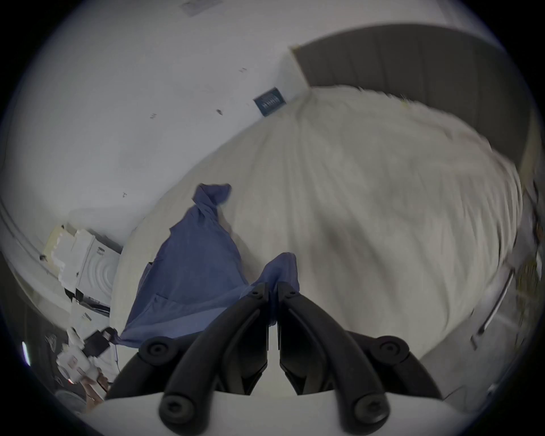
- ok so pixel [308, 101] and pixel [278, 210], which one is further away from the camera in this shot
[A] pixel [308, 101] [B] pixel [278, 210]
- A
- ok so pixel [286, 136] and pixel [238, 269], which one is further away from the camera in this shot
[A] pixel [238, 269] [B] pixel [286, 136]
- B
- ok so pixel [290, 126] and pixel [407, 193], which one is further away from the camera in this shot
[A] pixel [290, 126] [B] pixel [407, 193]
- A
- Pixel [229, 185]: more than 0.3 m from the lens or not?
[A] Yes [B] No
- A
- I want to know how far pixel [278, 210] is from pixel [229, 185].
[A] 0.240 m [B] 0.119 m [C] 0.487 m [D] 0.986 m
- A
- Distance of pixel [308, 101] relative to pixel [407, 193]?
[A] 0.635 m [B] 0.063 m [C] 0.136 m [D] 0.294 m
- A
